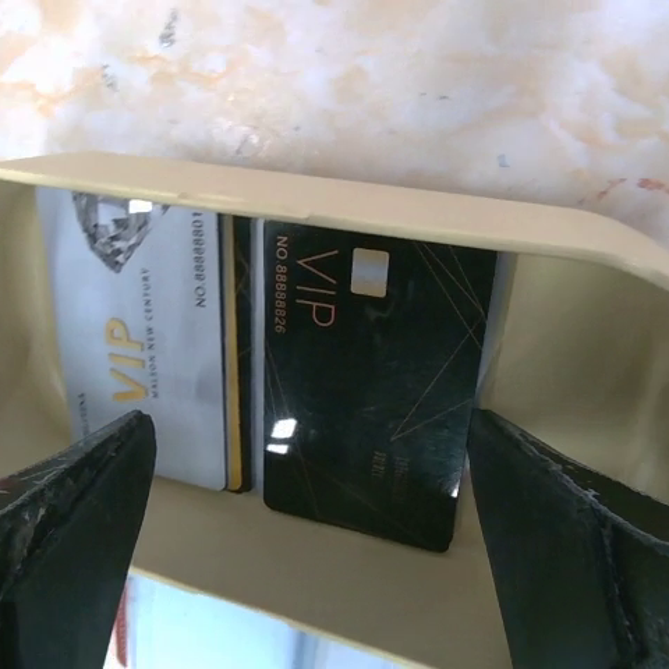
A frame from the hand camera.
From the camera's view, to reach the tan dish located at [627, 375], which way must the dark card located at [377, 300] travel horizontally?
right
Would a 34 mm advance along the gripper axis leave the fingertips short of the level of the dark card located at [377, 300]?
no
